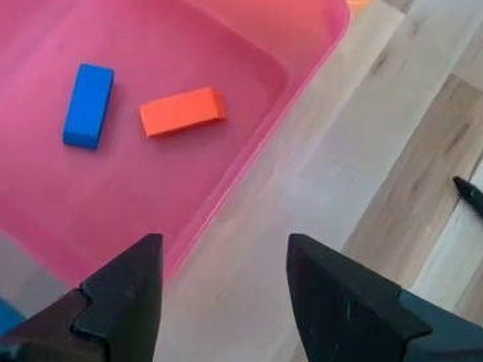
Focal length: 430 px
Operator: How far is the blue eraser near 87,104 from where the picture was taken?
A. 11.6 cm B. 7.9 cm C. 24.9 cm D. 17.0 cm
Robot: C.
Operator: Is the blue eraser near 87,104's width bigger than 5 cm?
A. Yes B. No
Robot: B.
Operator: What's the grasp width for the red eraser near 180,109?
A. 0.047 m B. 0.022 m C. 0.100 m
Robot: B.
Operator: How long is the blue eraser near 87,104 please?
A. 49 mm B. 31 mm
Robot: A.
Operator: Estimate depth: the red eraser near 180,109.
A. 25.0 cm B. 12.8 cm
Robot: A.
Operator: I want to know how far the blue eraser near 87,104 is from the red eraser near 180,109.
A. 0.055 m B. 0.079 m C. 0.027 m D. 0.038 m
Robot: A.
